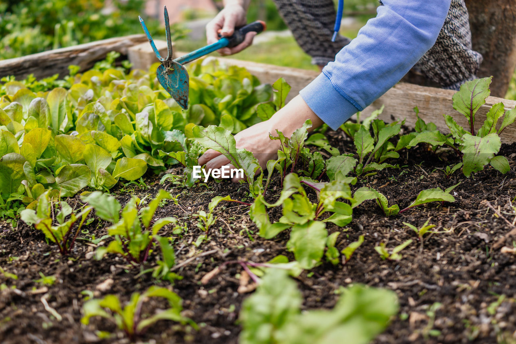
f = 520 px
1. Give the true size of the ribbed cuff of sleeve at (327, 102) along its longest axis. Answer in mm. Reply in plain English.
Physically, the ribbed cuff of sleeve at (327, 102) is about 84 mm in length.
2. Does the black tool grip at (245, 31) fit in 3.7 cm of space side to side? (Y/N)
Y
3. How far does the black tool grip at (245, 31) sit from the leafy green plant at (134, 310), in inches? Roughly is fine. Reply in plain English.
Straight-line distance, the leafy green plant at (134, 310) to the black tool grip at (245, 31): 29 in.
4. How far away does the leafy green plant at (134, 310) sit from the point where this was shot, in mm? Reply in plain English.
From the lens, the leafy green plant at (134, 310) is about 594 mm away.
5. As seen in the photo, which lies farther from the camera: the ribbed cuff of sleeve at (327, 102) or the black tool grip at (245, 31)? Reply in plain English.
Of the pair the ribbed cuff of sleeve at (327, 102) and the black tool grip at (245, 31), the one farther out is the black tool grip.
